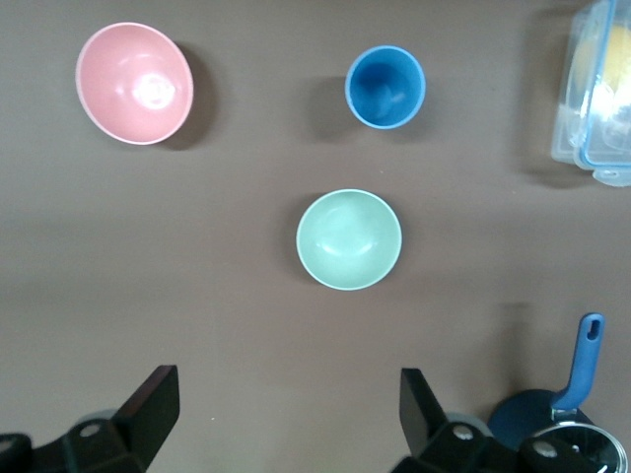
Operator: What planar move lines the claw up with the blue bowl at x=385, y=78, no forward motion?
[A] 3.8 inches to the left, 8.7 inches down
[B] 3.8 inches to the left, 8.7 inches up
[C] 3.8 inches to the right, 8.7 inches down
[D] 3.8 inches to the right, 8.7 inches up
Robot: D
Operator: how far is the green bowl at x=349, y=231 in front of gripper along the direction its pointing
[A] 7.0 inches
[B] 15.0 inches
[C] 32.3 inches
Robot: B
Operator: Should the TCP slide left or right to align with the green bowl at x=349, y=231?
[A] left
[B] right
Robot: B
Operator: In the end effector frame, what up/down move lines me up with the green bowl at x=349, y=231?
[A] 1.0 inches up
[B] 1.0 inches down
Robot: A
